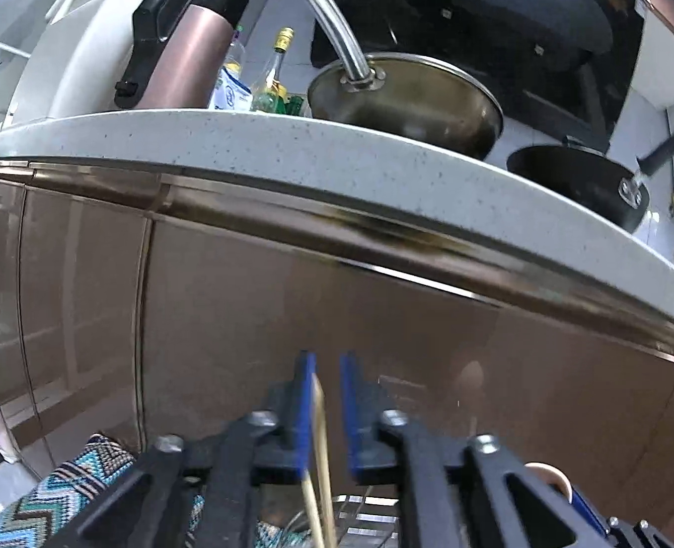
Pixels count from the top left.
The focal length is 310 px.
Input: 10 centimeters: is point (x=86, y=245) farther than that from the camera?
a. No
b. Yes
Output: b
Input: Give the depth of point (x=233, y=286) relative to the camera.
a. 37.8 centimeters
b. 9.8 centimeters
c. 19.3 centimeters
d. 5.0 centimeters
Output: c
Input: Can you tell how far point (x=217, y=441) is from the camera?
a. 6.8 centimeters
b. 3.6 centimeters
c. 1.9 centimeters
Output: a
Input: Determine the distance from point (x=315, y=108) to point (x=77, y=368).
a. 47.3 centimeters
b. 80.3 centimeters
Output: a
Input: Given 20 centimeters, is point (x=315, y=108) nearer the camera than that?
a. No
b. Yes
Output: a
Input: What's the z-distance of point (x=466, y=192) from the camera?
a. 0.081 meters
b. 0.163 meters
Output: b
